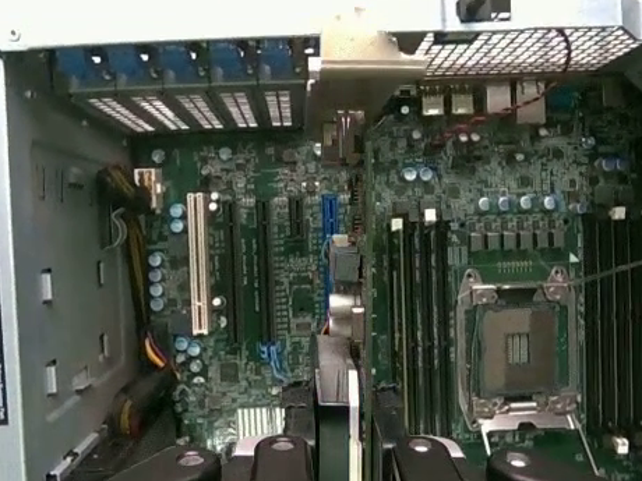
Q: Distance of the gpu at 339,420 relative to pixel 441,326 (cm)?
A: About 21.9 centimetres
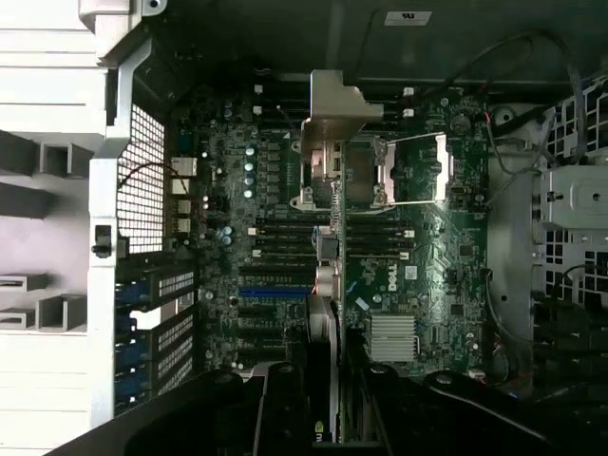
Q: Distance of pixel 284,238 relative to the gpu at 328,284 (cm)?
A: About 21.0 centimetres
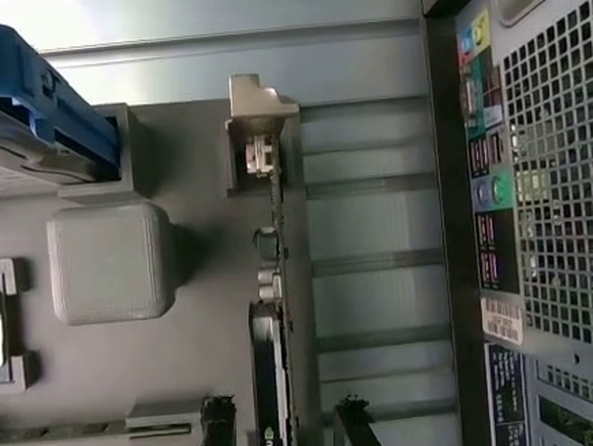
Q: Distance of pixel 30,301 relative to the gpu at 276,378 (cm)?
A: About 14.1 centimetres
